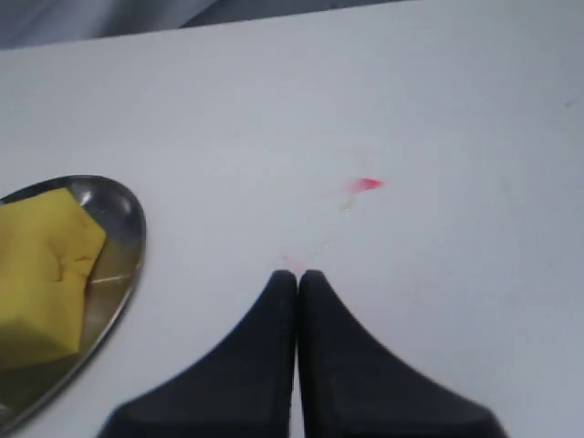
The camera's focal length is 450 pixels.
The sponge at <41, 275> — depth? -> 32.1 centimeters
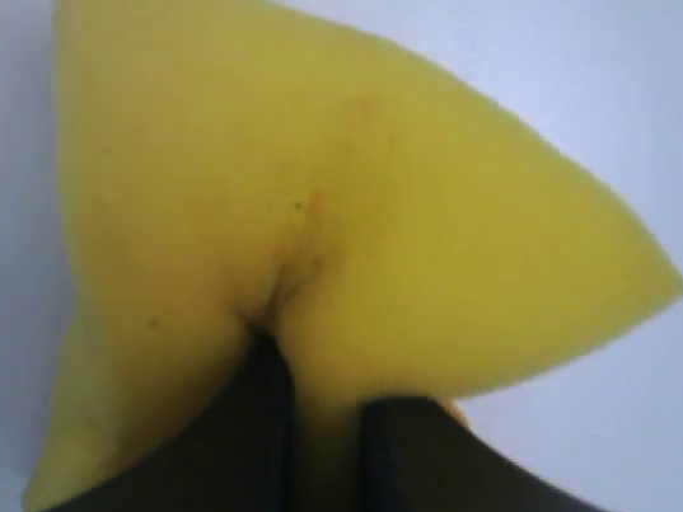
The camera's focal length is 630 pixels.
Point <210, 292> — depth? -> 10.9 centimeters
